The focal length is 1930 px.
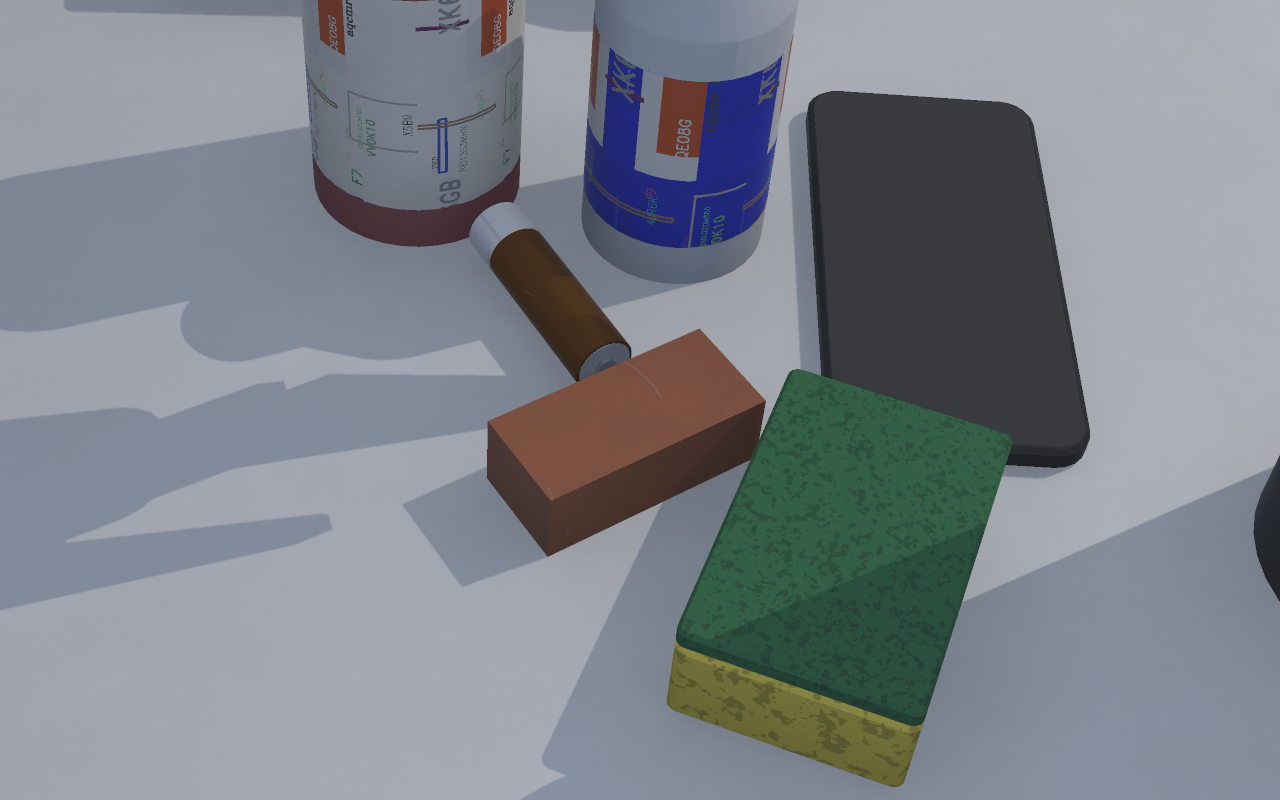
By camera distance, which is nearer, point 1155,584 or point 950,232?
point 1155,584

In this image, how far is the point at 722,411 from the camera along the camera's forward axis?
1.697ft

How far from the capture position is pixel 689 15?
0.514m

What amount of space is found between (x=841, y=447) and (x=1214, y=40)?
0.279 metres

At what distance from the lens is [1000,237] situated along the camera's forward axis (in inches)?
23.40

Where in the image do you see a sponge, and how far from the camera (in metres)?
(838, 577), 0.469 metres

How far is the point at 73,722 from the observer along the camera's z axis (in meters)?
0.466

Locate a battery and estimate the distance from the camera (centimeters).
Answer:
[547, 291], 55.2 centimeters

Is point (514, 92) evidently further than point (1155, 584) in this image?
Yes

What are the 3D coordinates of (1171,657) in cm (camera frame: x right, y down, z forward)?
(13.8, 6.7, 50.2)

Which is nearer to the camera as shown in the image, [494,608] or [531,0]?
[494,608]

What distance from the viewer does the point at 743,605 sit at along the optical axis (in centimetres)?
46.1

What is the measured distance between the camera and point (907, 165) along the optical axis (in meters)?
0.614

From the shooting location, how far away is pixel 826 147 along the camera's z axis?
617mm

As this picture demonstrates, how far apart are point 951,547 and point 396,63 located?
20.2 centimetres

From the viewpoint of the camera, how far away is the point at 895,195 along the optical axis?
60.4cm

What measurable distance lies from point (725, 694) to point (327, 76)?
0.214 m

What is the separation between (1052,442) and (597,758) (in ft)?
0.531

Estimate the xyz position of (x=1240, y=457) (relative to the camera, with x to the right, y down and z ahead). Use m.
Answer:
(0.172, 0.016, 0.551)
